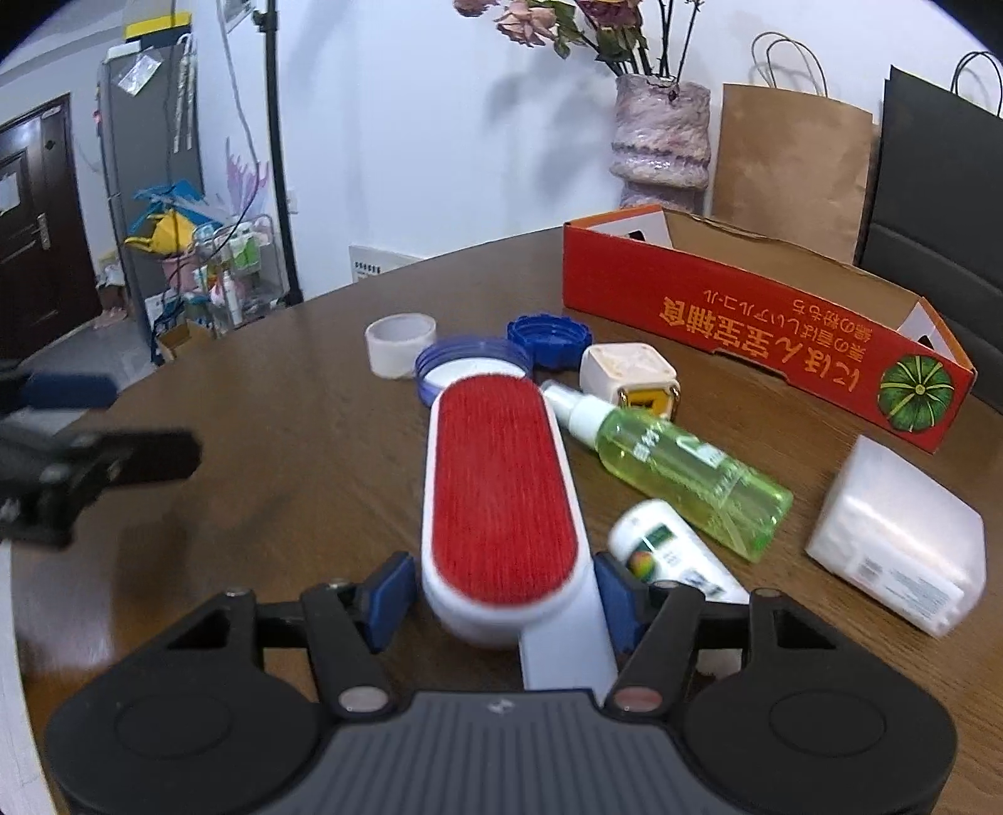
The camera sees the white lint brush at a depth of 5.8 inches.
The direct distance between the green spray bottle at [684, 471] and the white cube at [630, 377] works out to 2.5 inches.
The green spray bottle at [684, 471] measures 1.2 inches across.
